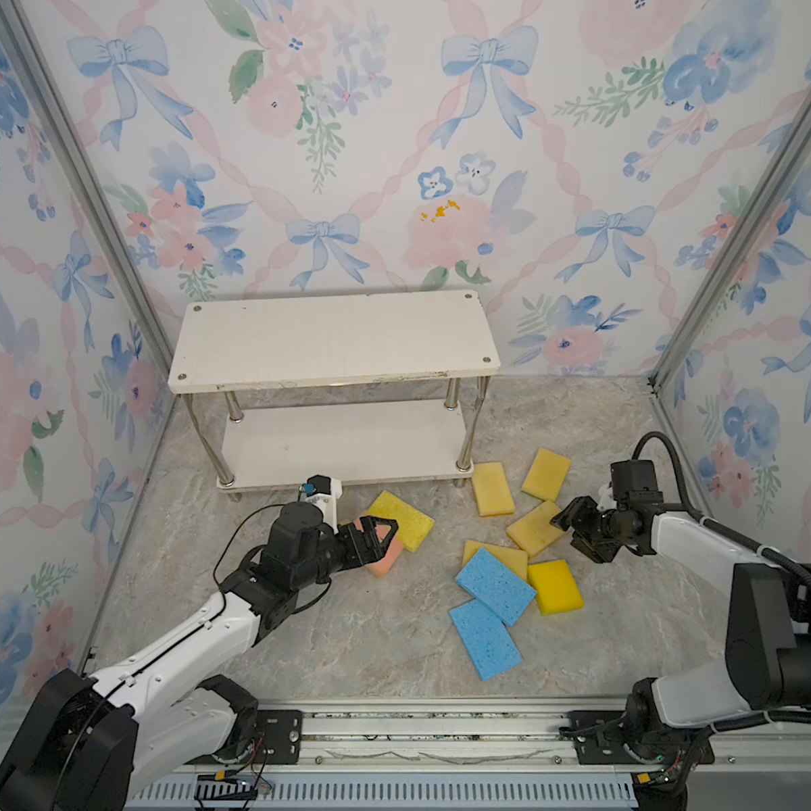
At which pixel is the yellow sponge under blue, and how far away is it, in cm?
(513, 560), 92.6 cm
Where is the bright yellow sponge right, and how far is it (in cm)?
(557, 589), 87.9 cm
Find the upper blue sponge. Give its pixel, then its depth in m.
(494, 586), 0.872 m
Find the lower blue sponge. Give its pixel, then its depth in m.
(488, 642), 0.833 m
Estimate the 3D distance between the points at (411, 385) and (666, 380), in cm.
62.7
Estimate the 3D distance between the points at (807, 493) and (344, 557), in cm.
76.4
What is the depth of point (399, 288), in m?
1.078
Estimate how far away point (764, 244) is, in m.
0.930
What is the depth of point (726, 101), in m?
0.807
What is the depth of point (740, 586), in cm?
47.9
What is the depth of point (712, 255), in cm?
101.3
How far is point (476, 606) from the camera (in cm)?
87.1
